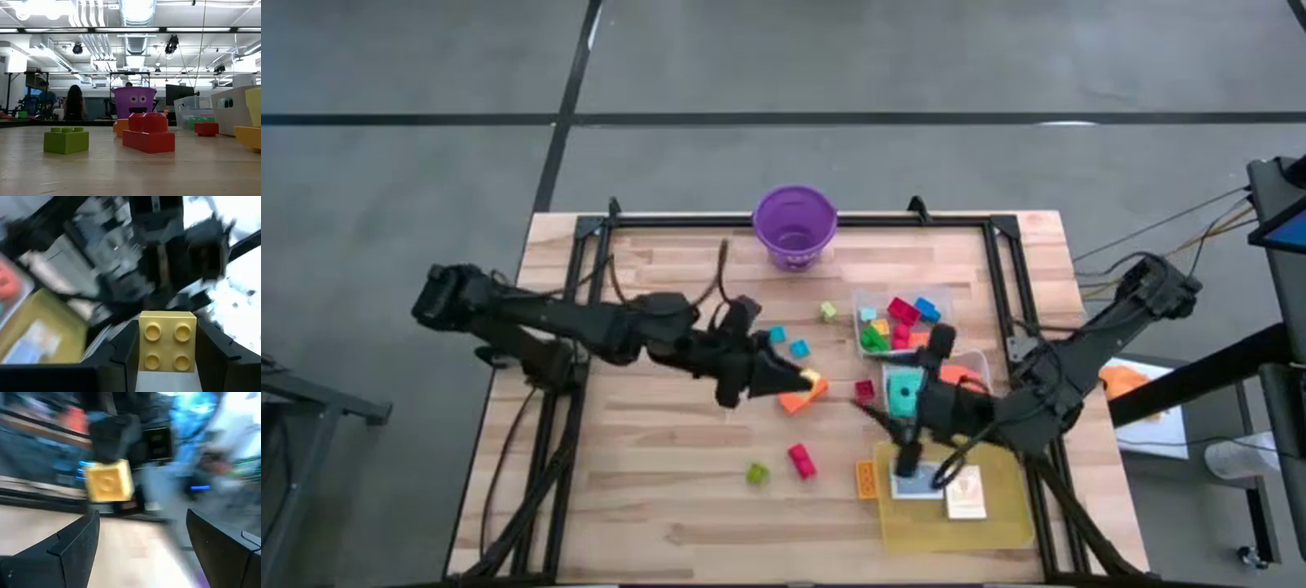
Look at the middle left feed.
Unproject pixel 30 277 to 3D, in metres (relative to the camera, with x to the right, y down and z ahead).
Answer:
(-0.307, -0.051, 0.573)

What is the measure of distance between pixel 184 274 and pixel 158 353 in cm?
16.1

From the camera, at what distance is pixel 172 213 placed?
0.20 meters

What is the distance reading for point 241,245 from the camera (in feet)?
1.64

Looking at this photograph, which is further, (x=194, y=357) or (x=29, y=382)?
(x=194, y=357)

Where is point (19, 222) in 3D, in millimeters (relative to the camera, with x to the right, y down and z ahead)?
(-283, -183, 479)

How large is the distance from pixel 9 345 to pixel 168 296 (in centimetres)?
38.5

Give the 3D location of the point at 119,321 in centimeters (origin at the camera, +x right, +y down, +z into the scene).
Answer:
(-3.8, 9.8, 63.6)

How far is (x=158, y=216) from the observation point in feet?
0.67

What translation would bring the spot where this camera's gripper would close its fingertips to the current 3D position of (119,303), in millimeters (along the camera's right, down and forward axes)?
(-55, 10, 487)

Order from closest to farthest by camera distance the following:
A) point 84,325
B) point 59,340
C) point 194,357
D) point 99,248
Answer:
point 194,357
point 59,340
point 84,325
point 99,248

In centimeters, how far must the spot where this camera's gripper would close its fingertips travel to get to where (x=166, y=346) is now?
1.4

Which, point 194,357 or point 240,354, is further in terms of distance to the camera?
point 194,357

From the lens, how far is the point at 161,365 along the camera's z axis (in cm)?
9.8

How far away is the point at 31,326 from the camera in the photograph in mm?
478

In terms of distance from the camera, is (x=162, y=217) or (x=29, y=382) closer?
(x=29, y=382)

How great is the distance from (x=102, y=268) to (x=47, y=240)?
512 mm

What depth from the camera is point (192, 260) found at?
0.23 metres

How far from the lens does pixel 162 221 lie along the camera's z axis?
0.20 metres

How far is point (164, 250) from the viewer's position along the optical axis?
0.23 metres

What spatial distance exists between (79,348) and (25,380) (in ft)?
1.69

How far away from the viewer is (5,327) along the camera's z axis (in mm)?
384

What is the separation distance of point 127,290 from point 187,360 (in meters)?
2.16

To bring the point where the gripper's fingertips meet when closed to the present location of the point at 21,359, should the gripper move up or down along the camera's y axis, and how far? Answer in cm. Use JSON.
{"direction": "down", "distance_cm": 12.4}

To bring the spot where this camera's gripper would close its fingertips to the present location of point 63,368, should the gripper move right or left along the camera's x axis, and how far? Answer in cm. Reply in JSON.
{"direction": "left", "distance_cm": 3.4}

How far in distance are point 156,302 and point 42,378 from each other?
170mm

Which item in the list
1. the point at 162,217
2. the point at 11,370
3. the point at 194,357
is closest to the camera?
the point at 11,370
